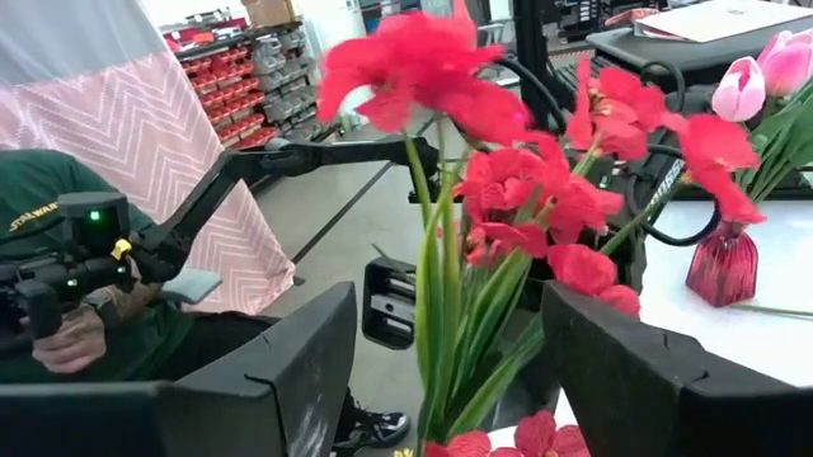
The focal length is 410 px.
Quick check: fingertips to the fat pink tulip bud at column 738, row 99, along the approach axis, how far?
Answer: ~31.7 cm.
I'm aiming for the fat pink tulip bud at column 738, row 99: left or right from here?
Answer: Right.
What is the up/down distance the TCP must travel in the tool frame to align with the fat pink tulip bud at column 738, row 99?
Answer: Up: 3.6 cm.
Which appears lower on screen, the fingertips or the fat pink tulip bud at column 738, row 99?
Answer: The fingertips.
